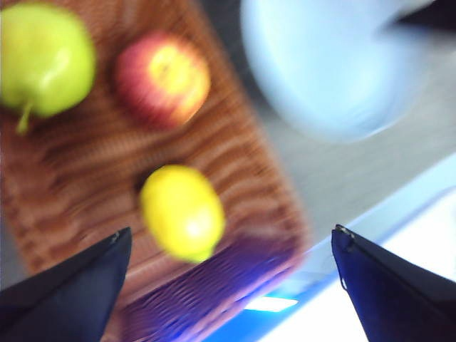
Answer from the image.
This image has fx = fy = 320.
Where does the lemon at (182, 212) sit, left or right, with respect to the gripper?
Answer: left
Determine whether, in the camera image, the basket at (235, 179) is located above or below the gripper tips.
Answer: above
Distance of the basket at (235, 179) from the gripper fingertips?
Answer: about 17.6cm
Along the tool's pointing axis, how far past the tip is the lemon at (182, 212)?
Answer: about 9.1cm
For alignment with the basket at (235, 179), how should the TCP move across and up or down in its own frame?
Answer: right: 0.2cm, down: 4.3cm
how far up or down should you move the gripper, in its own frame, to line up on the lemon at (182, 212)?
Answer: down: 3.7cm
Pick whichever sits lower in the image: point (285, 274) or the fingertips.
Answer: point (285, 274)
